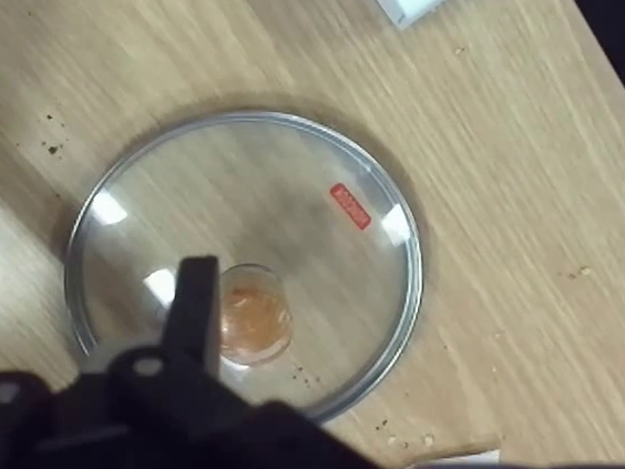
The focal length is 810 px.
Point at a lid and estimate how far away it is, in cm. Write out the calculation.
Location: (253, 189)
Opposite edges: (86, 203), (418, 302)
Apparent size = sqrt((418 - 86)^2 + (302 - 203)^2) = 346 px
Real size: about 16.9 cm
Distance from the camera = focal length * real size / apparent size = 810 * 16.9 / 346 = 39.6 cm
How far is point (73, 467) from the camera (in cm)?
11.1
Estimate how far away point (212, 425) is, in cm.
9.6
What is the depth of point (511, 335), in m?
0.423
